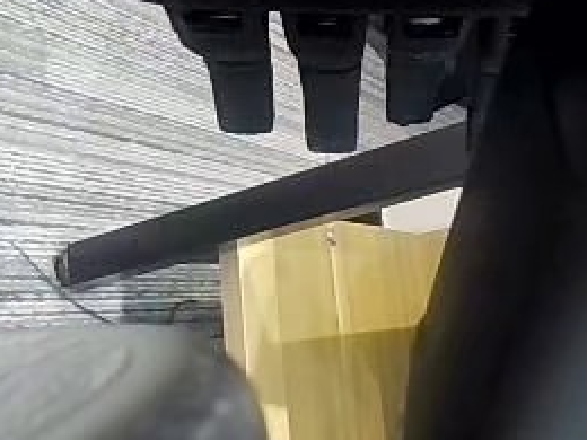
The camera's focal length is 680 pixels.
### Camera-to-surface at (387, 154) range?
Approximately 13.0 in.

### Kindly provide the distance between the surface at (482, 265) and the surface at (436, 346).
roughly 0.6 in

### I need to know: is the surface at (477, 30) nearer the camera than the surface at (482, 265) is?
No

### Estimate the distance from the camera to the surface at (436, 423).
Approximately 3.1 in.

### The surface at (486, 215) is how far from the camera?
2.6 in or so.

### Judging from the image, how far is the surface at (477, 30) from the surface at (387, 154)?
Close to 9.0 in.

